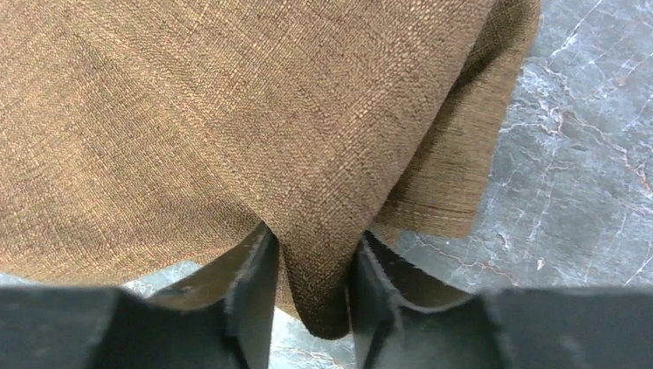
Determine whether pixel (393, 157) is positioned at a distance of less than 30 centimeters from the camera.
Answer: Yes.
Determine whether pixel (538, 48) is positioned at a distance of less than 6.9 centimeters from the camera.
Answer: No.
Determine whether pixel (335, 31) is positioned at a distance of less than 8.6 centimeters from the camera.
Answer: No.
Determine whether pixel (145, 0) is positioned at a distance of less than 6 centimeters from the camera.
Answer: No.
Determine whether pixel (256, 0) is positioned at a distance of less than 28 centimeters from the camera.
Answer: Yes.
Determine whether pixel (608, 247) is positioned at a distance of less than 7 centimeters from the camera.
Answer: No.
